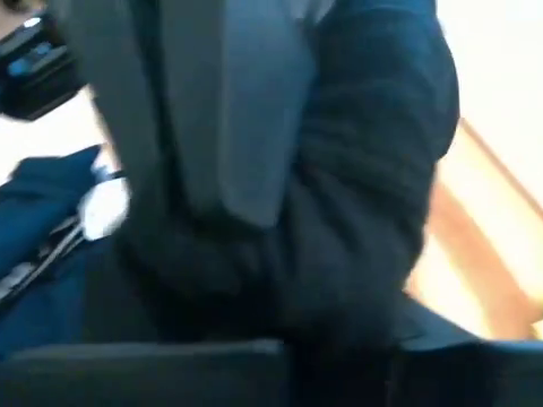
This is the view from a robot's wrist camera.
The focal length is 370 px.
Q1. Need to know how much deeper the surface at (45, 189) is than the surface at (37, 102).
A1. 111 mm

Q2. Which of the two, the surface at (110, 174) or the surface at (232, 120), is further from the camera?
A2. The surface at (110, 174)

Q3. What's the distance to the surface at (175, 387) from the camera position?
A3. 37 mm

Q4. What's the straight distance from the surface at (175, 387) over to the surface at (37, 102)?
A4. 137 mm

